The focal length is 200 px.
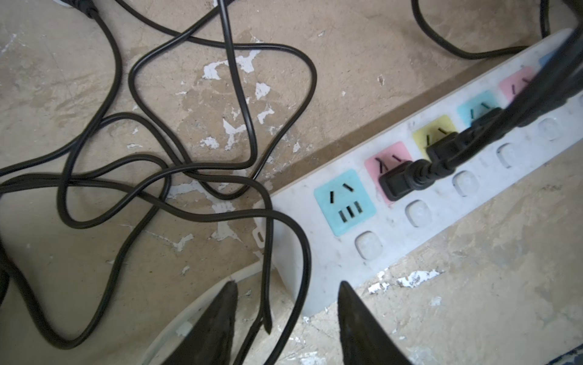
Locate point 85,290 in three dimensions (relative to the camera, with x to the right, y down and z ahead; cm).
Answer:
(-15.7, 8.0, 15.6)

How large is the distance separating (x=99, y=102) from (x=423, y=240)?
28.2 centimetres

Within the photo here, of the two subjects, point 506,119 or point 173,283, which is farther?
point 173,283

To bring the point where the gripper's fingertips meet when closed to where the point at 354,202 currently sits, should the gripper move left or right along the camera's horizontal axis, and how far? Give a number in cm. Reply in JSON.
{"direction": "right", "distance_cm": 4.5}

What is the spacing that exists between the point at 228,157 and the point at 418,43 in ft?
0.683

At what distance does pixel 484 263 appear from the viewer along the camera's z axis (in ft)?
0.556

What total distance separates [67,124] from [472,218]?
1.169ft

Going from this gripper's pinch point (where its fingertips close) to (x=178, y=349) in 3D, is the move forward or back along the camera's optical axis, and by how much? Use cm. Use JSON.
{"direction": "back", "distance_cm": 3.6}

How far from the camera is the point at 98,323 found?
0.153m

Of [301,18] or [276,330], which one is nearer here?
[276,330]

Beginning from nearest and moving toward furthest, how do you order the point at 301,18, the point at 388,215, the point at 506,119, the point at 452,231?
the point at 506,119
the point at 388,215
the point at 452,231
the point at 301,18

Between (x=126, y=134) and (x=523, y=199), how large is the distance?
0.350m

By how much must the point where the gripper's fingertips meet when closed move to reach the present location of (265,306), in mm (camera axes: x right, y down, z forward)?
(-16, 26, 36)

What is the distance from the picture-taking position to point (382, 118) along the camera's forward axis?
185mm

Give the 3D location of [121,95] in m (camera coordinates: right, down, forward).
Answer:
(-0.149, -0.069, 0.180)

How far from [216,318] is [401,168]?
0.135 m

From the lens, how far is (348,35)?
0.645 feet

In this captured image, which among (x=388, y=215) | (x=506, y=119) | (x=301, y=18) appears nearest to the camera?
(x=506, y=119)

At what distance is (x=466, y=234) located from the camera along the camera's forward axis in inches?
6.79

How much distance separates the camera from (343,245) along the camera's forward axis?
0.452 feet

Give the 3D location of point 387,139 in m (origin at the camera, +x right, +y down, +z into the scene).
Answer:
(0.072, -0.028, 0.150)

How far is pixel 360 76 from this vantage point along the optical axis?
0.191 meters

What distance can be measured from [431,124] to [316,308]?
0.149 meters

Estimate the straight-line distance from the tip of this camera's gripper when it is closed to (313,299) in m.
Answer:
0.046

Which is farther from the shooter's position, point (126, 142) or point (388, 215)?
point (126, 142)

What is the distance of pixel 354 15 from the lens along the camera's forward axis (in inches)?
7.88

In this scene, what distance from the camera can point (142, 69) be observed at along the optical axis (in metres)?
0.185
